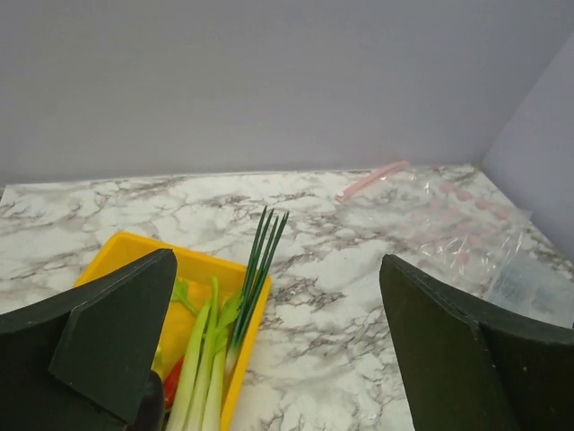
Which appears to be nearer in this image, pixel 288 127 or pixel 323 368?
pixel 323 368

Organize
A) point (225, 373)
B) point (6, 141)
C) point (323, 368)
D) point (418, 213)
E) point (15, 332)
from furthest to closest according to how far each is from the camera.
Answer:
point (418, 213)
point (6, 141)
point (323, 368)
point (225, 373)
point (15, 332)

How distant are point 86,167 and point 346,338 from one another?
0.567 meters

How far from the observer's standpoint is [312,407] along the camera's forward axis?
46.4cm

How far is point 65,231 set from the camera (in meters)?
0.585

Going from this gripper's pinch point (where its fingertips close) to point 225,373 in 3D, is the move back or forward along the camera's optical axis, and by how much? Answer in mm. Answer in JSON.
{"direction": "forward", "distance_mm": 285}

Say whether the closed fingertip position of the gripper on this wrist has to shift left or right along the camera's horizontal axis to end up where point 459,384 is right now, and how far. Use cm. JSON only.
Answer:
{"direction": "right", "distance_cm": 4.5}

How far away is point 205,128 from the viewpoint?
2.225 feet

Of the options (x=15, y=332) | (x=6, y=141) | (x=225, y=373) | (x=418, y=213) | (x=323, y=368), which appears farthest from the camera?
(x=418, y=213)

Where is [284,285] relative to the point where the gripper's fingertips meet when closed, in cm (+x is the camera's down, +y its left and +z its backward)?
(9.2, 0.1, -44.0)

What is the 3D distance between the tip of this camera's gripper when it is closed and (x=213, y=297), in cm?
38.2

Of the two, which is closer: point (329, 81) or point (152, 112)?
point (152, 112)

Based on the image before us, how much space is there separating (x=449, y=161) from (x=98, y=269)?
88.4 centimetres

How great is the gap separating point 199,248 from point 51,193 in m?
0.297

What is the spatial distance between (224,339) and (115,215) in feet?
1.085

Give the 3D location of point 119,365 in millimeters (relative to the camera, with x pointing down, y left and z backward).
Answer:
(43, 50, -103)

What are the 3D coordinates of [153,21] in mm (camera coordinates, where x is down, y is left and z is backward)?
(-297, 203, -522)

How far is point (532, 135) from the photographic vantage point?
2.811 feet

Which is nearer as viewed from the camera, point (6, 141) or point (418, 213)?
point (6, 141)

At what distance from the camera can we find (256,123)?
702 mm

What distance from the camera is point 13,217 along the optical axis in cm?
58.6

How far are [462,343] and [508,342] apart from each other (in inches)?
0.62

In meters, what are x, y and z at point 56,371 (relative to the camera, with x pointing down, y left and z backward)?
(0.033, 0.051, -0.076)

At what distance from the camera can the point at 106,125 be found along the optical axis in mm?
617

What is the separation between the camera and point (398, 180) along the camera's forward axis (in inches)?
34.18

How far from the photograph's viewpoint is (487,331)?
7.2 centimetres

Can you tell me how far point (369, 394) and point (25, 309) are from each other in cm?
49.2
